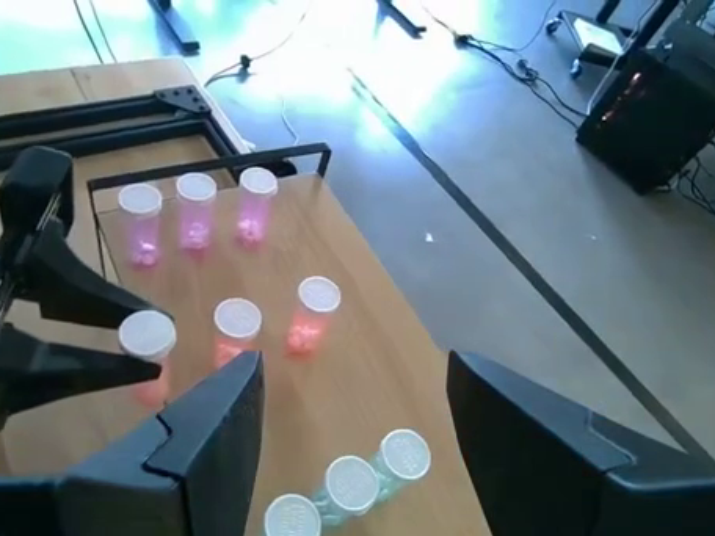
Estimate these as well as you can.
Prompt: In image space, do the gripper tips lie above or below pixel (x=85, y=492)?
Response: The gripper tips appear above pixel (x=85, y=492) in the picture.

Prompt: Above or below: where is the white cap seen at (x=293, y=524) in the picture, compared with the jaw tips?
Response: In the picture, the white cap seen at (x=293, y=524) is below the jaw tips.

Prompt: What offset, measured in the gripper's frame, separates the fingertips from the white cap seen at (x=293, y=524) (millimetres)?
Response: About 20 millimeters left, 125 millimeters down and 79 millimeters forward.

